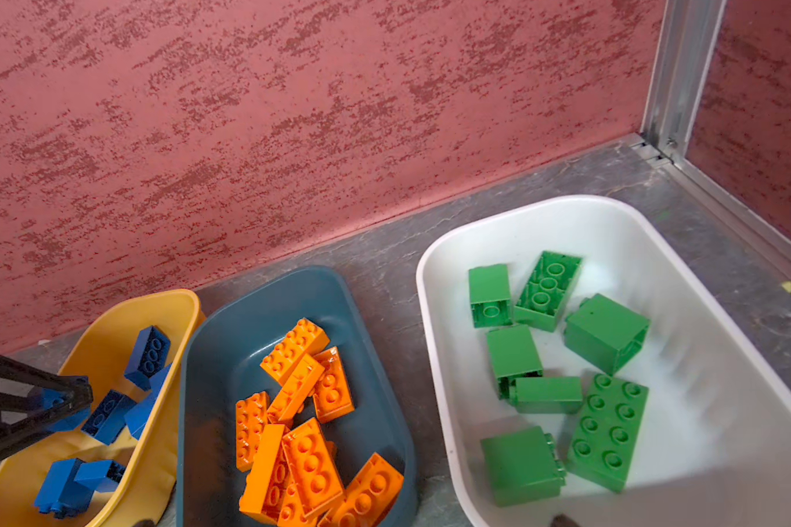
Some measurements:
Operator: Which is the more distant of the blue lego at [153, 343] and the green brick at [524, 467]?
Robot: blue lego
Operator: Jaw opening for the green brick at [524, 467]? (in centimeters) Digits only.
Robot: 4.0
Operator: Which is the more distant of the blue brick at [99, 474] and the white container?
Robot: blue brick
